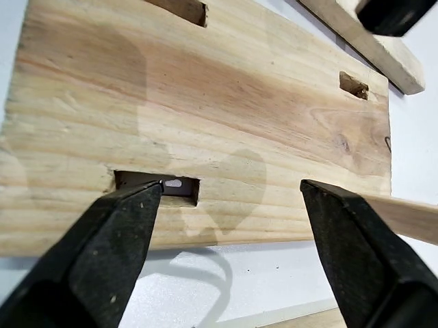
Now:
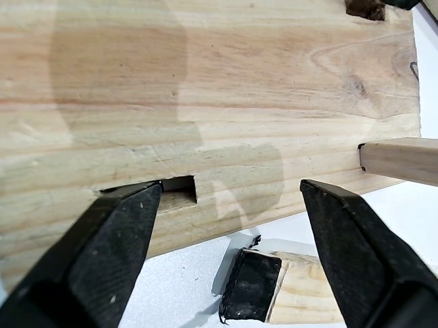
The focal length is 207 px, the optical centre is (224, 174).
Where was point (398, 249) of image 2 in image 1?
on the gripper
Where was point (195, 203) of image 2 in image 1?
moved
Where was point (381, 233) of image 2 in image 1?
on the gripper
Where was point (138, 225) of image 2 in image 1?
on the gripper
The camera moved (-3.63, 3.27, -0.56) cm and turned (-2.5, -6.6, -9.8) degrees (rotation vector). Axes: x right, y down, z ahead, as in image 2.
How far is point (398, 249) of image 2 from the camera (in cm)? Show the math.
Same point in image 1: it moves with the camera, so can't triangulate
Depth by eye ≈ 5.4 cm
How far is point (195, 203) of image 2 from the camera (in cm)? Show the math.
Same point in image 1: it moved, so can't triangulate
Depth by eye ≈ 10.7 cm
